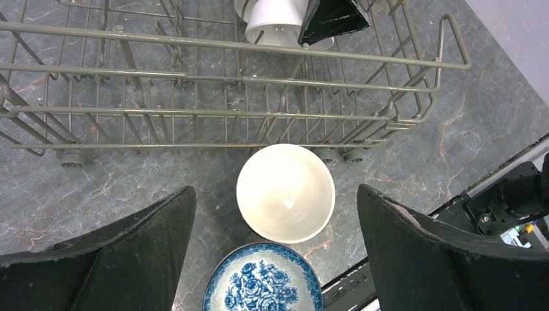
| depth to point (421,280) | 8.2 cm |
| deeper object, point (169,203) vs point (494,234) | point (494,234) |
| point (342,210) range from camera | 42.2 cm |
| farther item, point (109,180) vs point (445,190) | point (445,190) |
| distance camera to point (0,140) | 34.8 cm |
